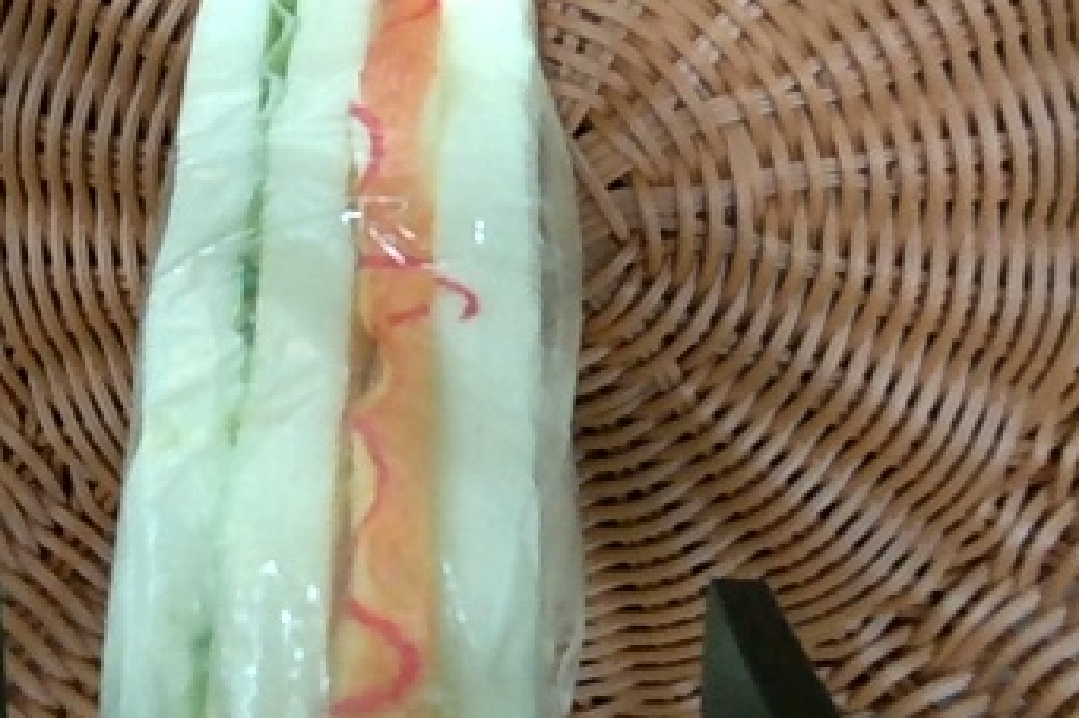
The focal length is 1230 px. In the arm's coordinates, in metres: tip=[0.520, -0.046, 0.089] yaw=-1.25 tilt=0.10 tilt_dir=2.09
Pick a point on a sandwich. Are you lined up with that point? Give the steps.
Sandwich: pixel (352, 381)
Where the gripper would land: (363, 602)
Error right in the image ~ 0.002 m
Error up in the image ~ 0.036 m
Image right, in the arm's axes = (cos(yaw), sin(yaw)) = (cos(-1.25), sin(-1.25)) = (0.315, -0.949)
Image up, in the arm's axes = (-sin(yaw), cos(yaw)) = (0.949, 0.315)
Move = error right * image right + error up * image up = 0.002 * (0.315, -0.949) + 0.036 * (0.949, 0.315) = (0.035, 0.009) m
Target = tip + move = (0.520, -0.046) + (0.035, 0.009) = (0.555, -0.037) m
Distance to move = sqrt(0.035**2 + 0.009**2) = 0.036 m
Lined up (within 0.02 m)? 0.036 >= 0.02, so no
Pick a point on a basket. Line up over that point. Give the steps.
Basket: pixel (954, 64)
Where the gripper would land: (363, 602)
Error right in the image ~ 0.093 m
Error up in the image ~ 0.066 m
Image right, in the arm's axes = (cos(yaw), sin(yaw)) = (cos(-1.25), sin(-1.25)) = (0.315, -0.949)
Image up, in the arm's axes = (-sin(yaw), cos(yaw)) = (0.949, 0.315)
Move = error right * image right + error up * image up = 0.093 * (0.315, -0.949) + 0.066 * (0.949, 0.315) = (0.092, -0.067) m
Target = tip + move = (0.520, -0.046) + (0.092, -0.067) = (0.612, -0.113) m
Distance to move = sqrt(0.092**2 + (-0.067)**2) = 0.114 m
Already lined up (within 0.02 m)? 0.114 >= 0.02, so no
